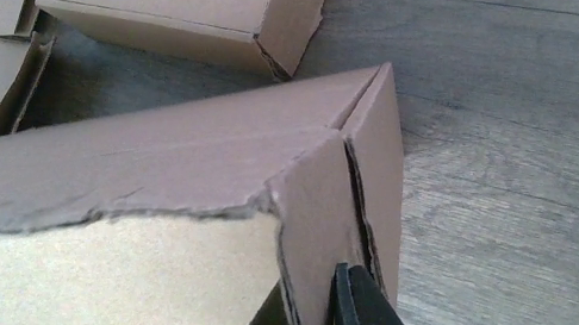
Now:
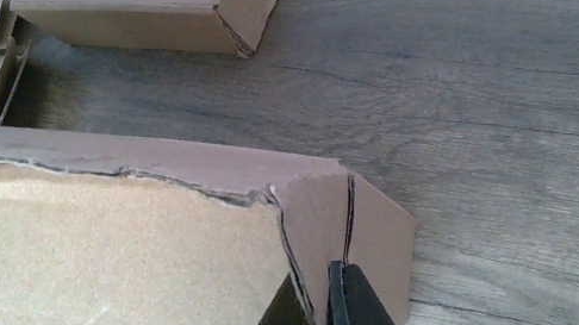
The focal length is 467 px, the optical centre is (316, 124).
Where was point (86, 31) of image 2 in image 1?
[113, 33]
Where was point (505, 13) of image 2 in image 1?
[573, 73]
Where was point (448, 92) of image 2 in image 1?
[499, 154]
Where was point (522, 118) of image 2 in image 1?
[578, 197]
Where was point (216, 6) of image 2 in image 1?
[256, 35]
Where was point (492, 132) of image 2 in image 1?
[543, 208]
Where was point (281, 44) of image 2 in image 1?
[321, 73]
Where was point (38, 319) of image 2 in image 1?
out of view
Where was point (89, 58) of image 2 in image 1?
[114, 59]
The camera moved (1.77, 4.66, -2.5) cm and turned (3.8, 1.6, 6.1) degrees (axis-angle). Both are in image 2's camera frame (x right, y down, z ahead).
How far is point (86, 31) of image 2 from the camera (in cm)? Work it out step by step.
Same point in image 1: (113, 33)
Lens distortion: small
Corrected for the turn = (113, 33) rotated by (-3.8, -1.6, -6.1) degrees = (92, 87)
Parallax in y = 87 - 31 = 56 px
Pixels from centre = 87 - 124 = -37 px
Depth = (focal length × move down - pixels from centre × move ahead) / parallax = (467 × 4.66 - (-37) × (-2.5)) / 56 = (2176.22 - 92.5) / 56 = 2083.72 / 56 = 37.2 cm
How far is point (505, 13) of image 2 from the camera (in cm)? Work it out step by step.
Same point in image 1: (573, 73)
Lens distortion: small
Corrected for the turn = (573, 73) rotated by (-3.8, -1.6, -6.1) degrees = (550, 79)
Parallax in y = 79 - 13 = 66 px
Pixels from centre = 79 - 124 = -45 px
Depth = (focal length × move down - pixels from centre × move ahead) / parallax = (467 × 4.66 - (-45) × (-2.5)) / 66 = (2176.22 - 112.5) / 66 = 2063.72 / 66 = 31.3 cm
